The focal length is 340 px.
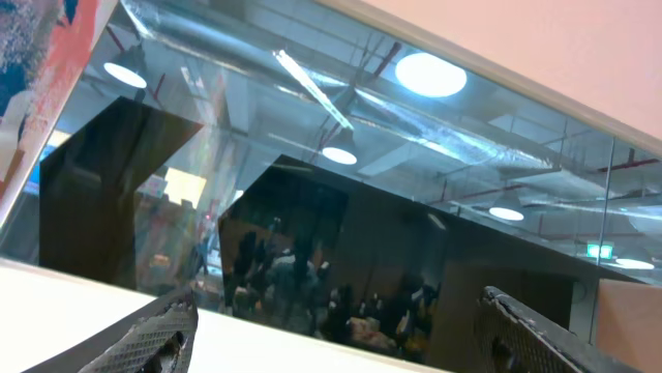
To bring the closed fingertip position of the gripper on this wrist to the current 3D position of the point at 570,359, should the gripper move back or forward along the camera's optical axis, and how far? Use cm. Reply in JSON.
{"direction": "back", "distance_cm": 3.7}

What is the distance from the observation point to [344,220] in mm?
927

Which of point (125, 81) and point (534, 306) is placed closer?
point (125, 81)

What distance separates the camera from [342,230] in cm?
92.2

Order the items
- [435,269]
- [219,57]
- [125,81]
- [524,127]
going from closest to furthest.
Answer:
1. [125,81]
2. [219,57]
3. [435,269]
4. [524,127]

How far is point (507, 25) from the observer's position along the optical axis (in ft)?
3.149

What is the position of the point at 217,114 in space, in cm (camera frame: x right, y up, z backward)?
(-30.1, 18.9, -87.4)

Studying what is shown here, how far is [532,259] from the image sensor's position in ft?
3.513

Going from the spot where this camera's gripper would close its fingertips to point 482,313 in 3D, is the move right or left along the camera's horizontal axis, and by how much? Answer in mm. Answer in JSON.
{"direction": "right", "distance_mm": 42}

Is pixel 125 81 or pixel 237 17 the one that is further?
pixel 237 17

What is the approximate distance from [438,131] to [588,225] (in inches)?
25.14

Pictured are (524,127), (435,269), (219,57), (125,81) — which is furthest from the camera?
(524,127)

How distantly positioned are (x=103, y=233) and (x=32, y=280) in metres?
0.153

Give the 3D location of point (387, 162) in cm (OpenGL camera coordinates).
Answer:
(15.9, 7.3, -98.8)

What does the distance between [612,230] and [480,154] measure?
0.580 metres

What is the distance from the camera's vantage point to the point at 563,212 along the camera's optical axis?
3.711 ft

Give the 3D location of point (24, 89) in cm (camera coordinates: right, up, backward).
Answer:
(-60.2, 19.0, -64.8)

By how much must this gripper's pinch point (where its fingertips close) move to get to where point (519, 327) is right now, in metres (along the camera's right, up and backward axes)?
(0.041, 0.003, 0.023)

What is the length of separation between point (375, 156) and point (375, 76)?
0.817 feet

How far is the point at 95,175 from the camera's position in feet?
2.559

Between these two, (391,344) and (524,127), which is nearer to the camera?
(391,344)

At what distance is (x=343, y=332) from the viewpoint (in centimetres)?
88.7

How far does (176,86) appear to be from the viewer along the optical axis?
33.64 inches

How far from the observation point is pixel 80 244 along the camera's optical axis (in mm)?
755

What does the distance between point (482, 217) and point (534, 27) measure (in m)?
0.567

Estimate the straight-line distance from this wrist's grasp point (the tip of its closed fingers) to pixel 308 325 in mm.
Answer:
838

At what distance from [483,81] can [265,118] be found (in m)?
0.695
